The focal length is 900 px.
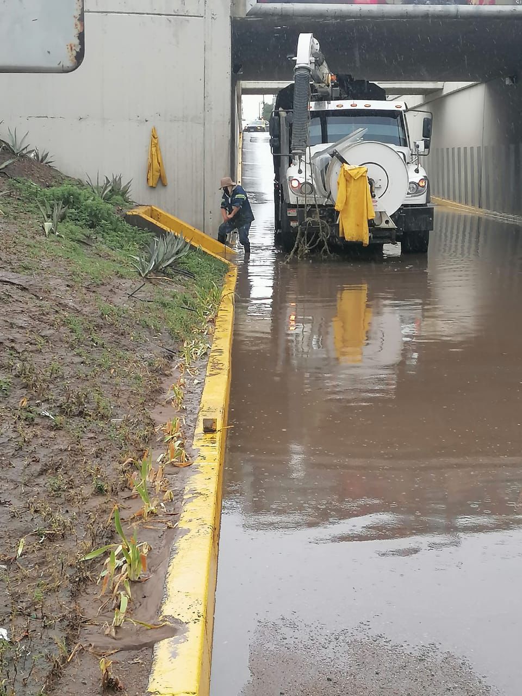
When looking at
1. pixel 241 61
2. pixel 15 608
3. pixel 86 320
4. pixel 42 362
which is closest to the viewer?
pixel 15 608

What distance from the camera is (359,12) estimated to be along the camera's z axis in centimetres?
1731

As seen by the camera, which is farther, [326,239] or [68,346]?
[326,239]

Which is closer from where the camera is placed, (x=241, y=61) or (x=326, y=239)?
(x=326, y=239)

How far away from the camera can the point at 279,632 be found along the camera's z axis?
147 inches

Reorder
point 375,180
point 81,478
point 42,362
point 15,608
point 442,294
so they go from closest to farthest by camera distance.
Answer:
point 15,608
point 81,478
point 42,362
point 442,294
point 375,180

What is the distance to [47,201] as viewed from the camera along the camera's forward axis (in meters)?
11.7

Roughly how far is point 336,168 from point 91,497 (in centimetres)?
1099

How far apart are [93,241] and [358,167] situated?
17.4 ft

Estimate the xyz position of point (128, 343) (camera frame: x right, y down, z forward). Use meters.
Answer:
(-1.07, -0.04, 7.24)

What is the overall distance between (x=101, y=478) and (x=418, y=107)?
41146mm

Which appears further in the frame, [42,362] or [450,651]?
[42,362]

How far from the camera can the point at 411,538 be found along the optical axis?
462 cm

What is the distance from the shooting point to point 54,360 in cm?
595

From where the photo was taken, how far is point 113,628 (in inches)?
132

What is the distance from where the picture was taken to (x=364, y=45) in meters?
22.9

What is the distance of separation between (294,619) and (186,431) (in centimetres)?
218

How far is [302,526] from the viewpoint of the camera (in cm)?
475

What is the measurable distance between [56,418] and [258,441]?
154 centimetres

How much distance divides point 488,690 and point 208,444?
251cm

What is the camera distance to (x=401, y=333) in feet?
30.9

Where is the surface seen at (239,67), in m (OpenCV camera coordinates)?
(-0.52, -6.84, 21.97)

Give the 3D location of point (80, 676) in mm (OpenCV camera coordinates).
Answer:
(-617, 1120, 3078)
